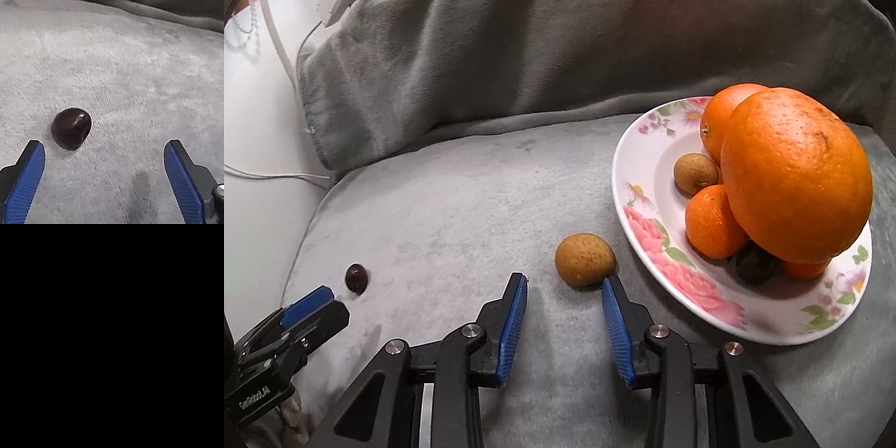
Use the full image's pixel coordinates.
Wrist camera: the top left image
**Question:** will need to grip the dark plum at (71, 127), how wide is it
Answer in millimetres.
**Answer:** approximately 23 mm

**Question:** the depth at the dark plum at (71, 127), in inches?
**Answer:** approximately 5 in

